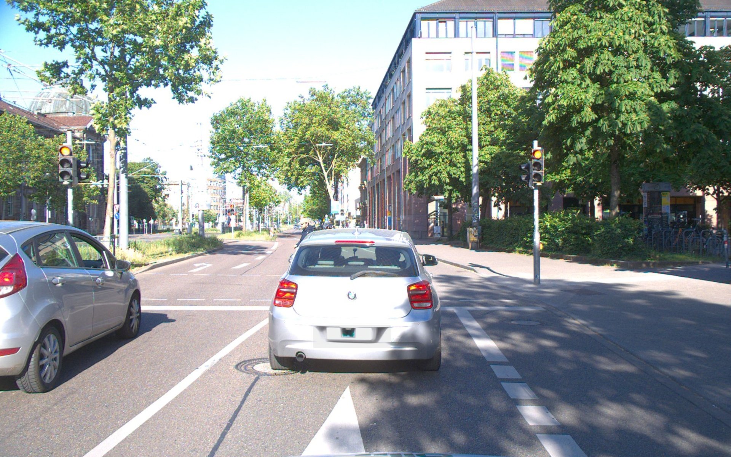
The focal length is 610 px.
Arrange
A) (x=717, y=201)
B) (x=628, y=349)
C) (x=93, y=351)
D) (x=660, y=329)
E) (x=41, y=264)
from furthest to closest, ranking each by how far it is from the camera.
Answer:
(x=717, y=201) → (x=660, y=329) → (x=628, y=349) → (x=93, y=351) → (x=41, y=264)

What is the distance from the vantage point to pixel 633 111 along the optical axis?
2048 cm

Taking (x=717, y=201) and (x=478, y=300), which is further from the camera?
(x=717, y=201)

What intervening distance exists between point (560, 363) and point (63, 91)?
2175 centimetres

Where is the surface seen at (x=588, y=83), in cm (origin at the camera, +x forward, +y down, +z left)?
(2126, -465, -749)

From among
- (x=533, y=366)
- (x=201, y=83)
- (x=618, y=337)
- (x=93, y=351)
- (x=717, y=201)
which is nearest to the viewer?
(x=533, y=366)

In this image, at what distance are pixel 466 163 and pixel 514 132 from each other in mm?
6157

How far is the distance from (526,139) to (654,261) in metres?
12.5

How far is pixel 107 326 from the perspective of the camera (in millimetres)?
6734

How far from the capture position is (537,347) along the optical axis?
7.56 m

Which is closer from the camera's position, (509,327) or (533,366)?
(533,366)

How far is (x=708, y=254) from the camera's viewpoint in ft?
68.3

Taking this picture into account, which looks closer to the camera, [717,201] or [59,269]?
[59,269]

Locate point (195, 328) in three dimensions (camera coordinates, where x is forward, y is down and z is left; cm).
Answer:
(857, 138, 245)

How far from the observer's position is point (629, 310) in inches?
414

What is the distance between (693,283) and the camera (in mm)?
14207

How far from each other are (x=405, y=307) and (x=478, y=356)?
5.58 feet

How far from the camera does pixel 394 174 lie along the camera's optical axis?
248 ft

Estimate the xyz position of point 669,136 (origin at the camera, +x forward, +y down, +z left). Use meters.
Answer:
(21.08, -2.88, -10.22)

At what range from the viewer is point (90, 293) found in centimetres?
624

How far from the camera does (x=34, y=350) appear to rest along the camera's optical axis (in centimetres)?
516

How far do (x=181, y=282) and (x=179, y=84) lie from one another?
697 cm

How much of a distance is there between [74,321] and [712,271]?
15948 millimetres
